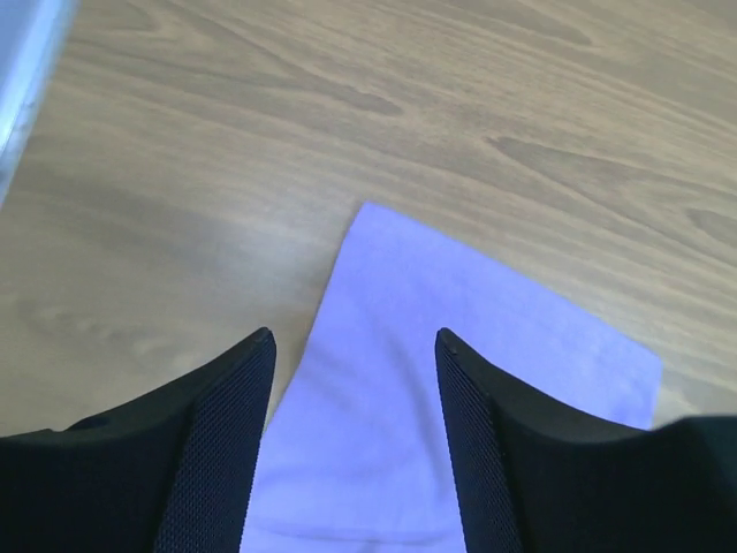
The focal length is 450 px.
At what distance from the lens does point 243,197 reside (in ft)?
0.783

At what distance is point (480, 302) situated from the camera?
248mm

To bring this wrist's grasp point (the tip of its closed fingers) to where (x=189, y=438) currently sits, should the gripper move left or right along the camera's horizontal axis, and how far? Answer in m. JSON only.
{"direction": "left", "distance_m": 0.026}

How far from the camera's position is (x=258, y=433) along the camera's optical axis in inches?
4.96

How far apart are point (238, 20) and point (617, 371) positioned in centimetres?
28.4

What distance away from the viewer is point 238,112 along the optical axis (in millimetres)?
238

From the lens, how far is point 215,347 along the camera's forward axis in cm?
23.9

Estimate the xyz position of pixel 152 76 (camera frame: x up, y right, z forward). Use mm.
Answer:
(108, -115, 235)

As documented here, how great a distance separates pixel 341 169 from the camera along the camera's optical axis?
0.794ft

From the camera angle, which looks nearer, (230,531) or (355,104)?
(230,531)

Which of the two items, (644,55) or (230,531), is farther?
(644,55)

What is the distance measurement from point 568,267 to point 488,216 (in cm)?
5.4

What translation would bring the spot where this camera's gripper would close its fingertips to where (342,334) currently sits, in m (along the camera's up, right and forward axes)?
(-0.010, -0.009, 0.094)

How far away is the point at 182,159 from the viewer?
0.775 feet

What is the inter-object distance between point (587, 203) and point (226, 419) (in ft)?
0.750

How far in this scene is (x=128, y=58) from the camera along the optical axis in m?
0.233

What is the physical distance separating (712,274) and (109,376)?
0.340 m

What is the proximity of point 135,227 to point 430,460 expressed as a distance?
20.2 cm

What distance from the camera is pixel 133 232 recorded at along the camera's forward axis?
0.235 m

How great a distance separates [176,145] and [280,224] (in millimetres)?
68

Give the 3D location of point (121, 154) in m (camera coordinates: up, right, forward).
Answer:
(0.067, -0.131, 0.234)

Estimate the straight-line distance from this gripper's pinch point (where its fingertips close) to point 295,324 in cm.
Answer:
9.9

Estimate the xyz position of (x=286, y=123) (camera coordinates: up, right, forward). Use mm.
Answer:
(84, -45, 240)

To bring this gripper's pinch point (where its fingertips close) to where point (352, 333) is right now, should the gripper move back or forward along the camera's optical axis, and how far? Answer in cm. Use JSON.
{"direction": "forward", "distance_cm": 9.5}
